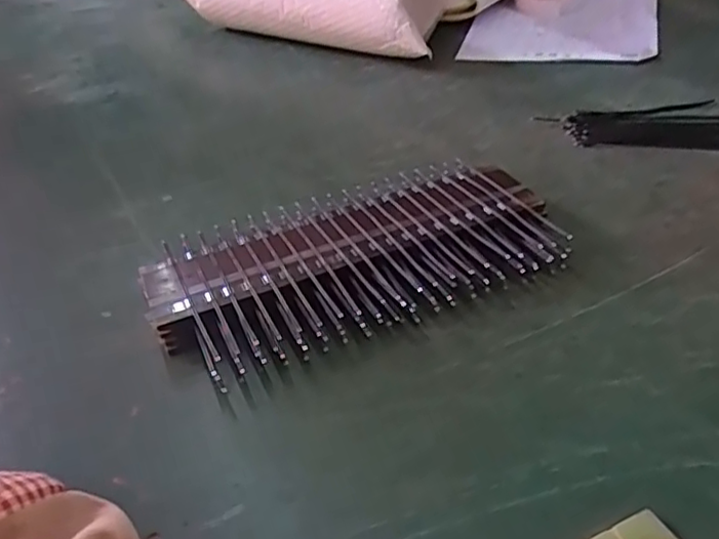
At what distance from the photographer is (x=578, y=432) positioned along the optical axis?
1.079 ft

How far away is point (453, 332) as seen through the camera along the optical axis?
39.1 centimetres

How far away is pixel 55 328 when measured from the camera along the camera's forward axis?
16.26 inches

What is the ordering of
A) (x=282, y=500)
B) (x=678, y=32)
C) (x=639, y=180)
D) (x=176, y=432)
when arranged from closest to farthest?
1. (x=282, y=500)
2. (x=176, y=432)
3. (x=639, y=180)
4. (x=678, y=32)

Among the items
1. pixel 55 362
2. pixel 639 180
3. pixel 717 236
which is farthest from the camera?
pixel 639 180

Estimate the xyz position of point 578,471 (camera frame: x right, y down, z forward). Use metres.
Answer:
(0.104, 0.096, 0.310)

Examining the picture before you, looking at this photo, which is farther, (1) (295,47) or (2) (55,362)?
(1) (295,47)

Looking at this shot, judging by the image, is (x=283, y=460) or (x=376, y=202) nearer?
(x=283, y=460)

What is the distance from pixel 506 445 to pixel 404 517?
64 millimetres

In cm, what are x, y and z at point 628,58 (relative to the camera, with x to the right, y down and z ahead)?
(28.4, -22.3, 69.3)

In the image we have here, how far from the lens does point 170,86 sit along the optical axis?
28.61 inches

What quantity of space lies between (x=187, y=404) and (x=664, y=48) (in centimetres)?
63.0

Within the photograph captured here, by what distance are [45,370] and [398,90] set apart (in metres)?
0.45

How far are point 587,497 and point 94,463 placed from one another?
24.3cm

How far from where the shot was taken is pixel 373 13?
706mm

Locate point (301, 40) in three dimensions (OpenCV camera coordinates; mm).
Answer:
(-71, -279, 785)

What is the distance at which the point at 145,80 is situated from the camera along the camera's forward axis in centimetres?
73.7

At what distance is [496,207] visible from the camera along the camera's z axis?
0.45 m

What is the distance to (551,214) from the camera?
0.47 m

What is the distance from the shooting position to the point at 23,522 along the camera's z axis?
0.23 m

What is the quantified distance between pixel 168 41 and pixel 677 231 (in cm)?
67.6

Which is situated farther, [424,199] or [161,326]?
[424,199]

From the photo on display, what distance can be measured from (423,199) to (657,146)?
22.5 centimetres
